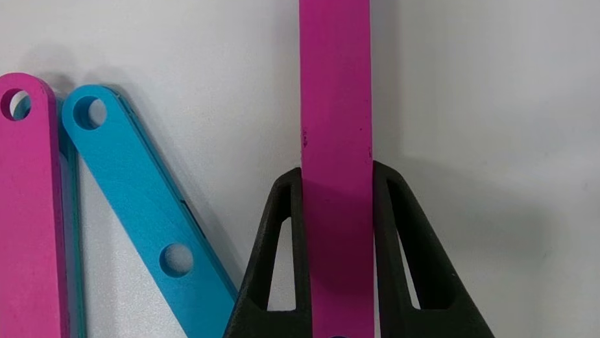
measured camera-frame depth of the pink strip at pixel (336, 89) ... 115 mm
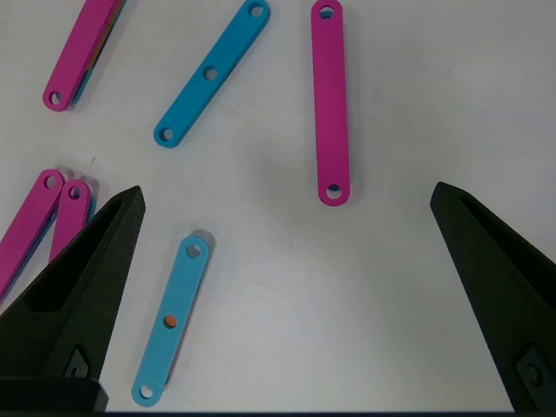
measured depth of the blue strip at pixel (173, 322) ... 250 mm
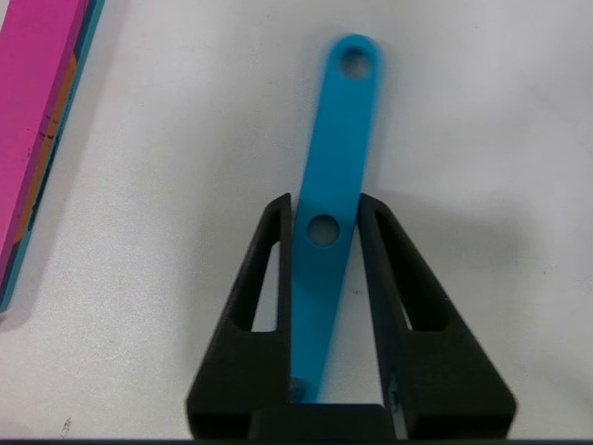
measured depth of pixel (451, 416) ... 64 mm
